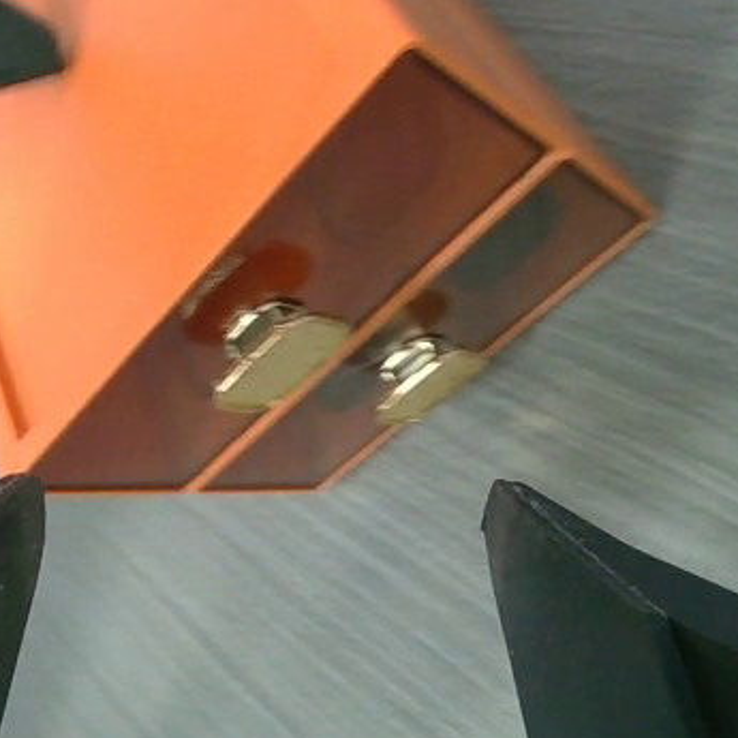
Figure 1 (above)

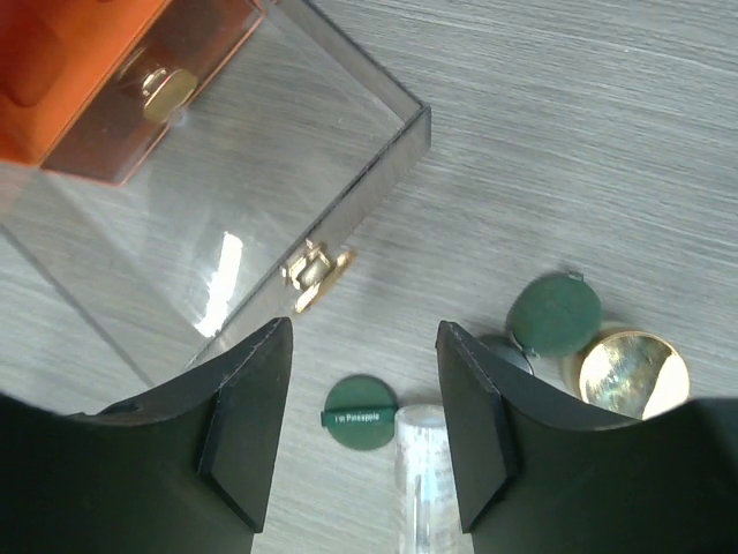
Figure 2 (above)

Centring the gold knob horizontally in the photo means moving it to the right.
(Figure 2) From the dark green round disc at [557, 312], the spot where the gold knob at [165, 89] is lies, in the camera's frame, 23.4 cm to the left, 13.4 cm up and 0.6 cm forward.
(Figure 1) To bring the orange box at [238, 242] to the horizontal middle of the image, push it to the right.
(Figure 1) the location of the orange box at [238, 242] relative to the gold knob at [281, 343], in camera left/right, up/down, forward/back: 1.0 cm to the left, 2.1 cm up and 2.2 cm back
